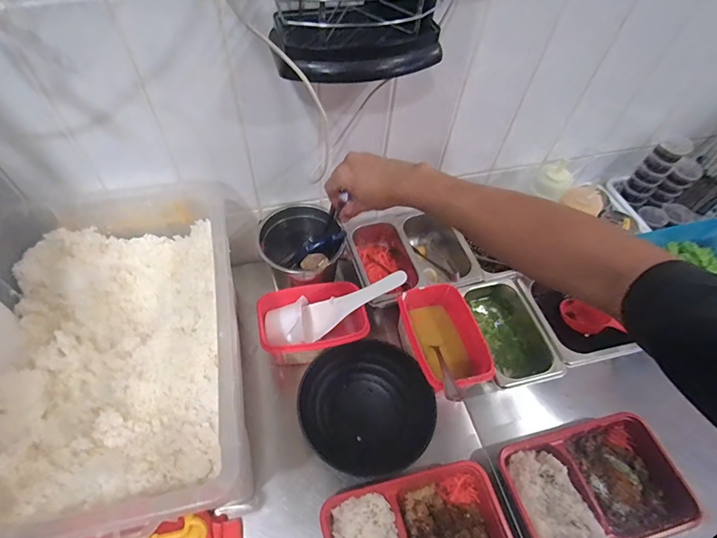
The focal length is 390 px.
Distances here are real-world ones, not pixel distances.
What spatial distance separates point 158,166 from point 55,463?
0.38 m

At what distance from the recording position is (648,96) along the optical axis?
0.84 m

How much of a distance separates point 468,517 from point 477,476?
0.05 m

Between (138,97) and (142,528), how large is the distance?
0.45 m

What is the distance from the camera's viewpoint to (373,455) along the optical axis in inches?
21.36

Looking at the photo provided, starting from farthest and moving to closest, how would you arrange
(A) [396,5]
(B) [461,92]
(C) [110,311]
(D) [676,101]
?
(D) [676,101]
(B) [461,92]
(C) [110,311]
(A) [396,5]

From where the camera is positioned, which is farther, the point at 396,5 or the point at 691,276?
the point at 396,5

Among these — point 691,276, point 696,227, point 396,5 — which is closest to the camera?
point 691,276

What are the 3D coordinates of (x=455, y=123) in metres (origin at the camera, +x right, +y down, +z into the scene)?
(0.143, -0.218, 0.619)

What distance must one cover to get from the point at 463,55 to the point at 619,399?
544 mm

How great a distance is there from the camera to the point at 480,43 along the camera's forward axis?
534mm

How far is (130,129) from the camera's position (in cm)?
47.7

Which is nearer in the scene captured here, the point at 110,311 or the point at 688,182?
the point at 110,311

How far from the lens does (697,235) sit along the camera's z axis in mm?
728

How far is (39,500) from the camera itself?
362 millimetres

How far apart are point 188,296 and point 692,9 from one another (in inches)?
33.48

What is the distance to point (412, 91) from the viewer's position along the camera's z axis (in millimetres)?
542

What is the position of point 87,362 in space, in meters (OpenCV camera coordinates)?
(-0.343, 0.118, 0.469)

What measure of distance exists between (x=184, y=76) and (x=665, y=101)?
35.95 inches

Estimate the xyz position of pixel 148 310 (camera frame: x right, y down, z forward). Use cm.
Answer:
(-30.2, 6.0, 54.0)

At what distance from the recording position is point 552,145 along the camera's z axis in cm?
72.1

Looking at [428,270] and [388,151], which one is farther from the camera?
[428,270]

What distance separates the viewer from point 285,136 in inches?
21.61
